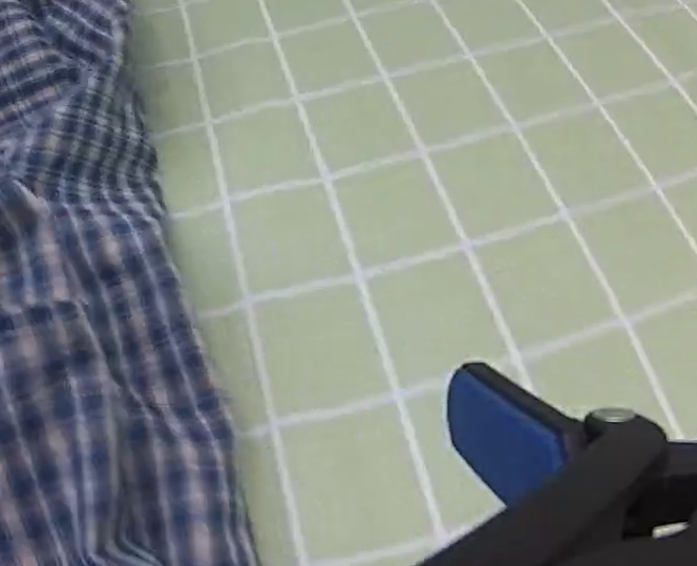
Is it the point at <420, 243> or the point at <216, 514> that's closer to the camera?
The point at <216, 514>

is the point at <532, 370> closer than 10 centimeters to the camera
No

I'd like the distance from the camera to the point at <499, 60>. Answer in centimeters.
30.0 centimeters

For this image, is the point at <193, 34> less than 18 centimeters away from the camera?
No

please estimate depth for the point at <66, 43>
Answer in centimeters.
27.7 centimeters

Say the depth of the point at <382, 521>. Answer in centimeters.
19.8 centimeters

dist the point at <382, 521> to the point at <499, 60>, in centimeters?
18.8 centimeters

Estimate, in the real 3D scene, the distance from the point at <420, 243> to the point at <66, 43>. Answer in centimeters.
15.5 centimeters

